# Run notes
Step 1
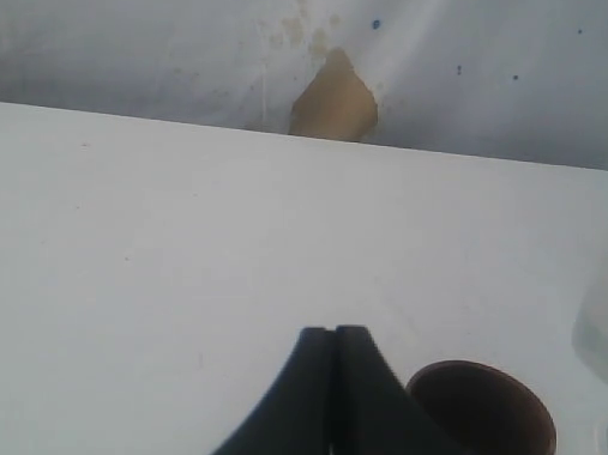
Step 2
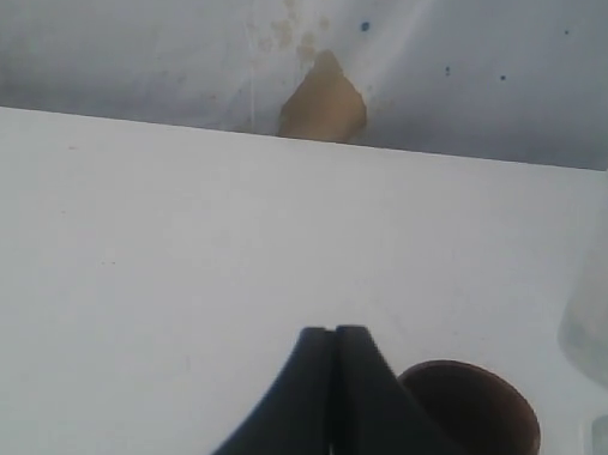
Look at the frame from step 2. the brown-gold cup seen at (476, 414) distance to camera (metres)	0.29
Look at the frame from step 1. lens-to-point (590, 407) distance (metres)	0.38
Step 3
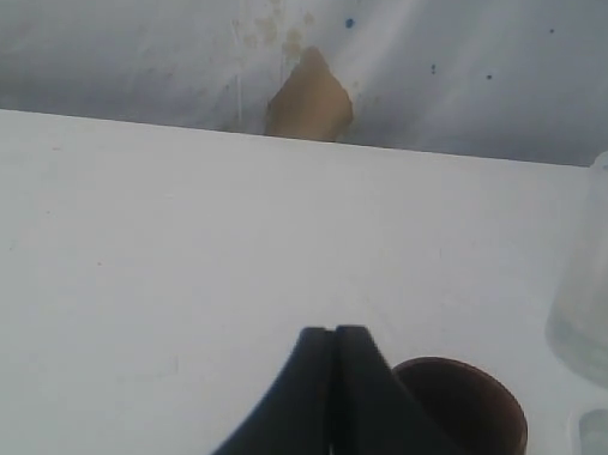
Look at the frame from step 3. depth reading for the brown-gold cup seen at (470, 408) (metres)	0.29
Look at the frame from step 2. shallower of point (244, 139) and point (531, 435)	point (531, 435)
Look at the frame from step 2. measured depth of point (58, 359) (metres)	0.37
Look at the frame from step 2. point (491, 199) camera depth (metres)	0.63
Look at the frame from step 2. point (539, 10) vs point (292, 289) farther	point (539, 10)
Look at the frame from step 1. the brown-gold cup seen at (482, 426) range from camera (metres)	0.29
